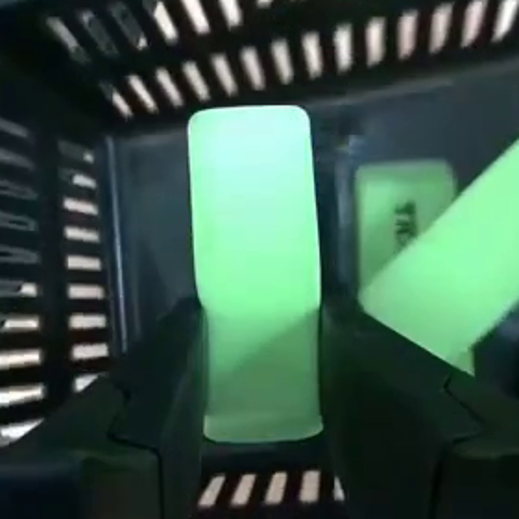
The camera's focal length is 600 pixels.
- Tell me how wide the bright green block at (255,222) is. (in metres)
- About 0.020 m.
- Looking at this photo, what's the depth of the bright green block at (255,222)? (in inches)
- About 3.9 in.
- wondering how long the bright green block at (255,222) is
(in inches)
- About 2.2 in.
